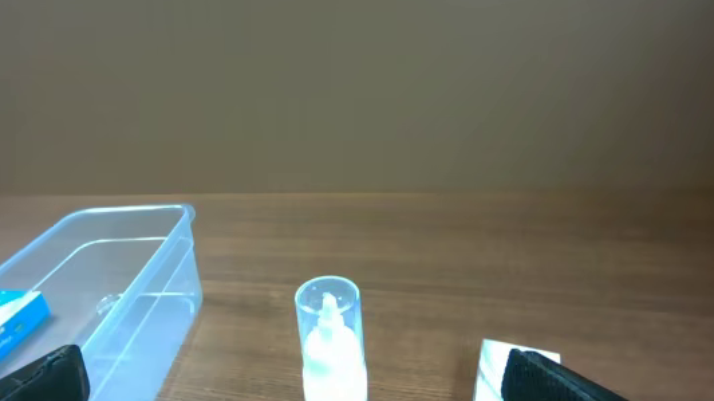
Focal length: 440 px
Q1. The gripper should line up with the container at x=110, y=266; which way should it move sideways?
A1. Left.

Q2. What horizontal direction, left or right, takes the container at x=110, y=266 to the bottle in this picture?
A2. Right.

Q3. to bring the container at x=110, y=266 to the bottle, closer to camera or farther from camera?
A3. Closer.

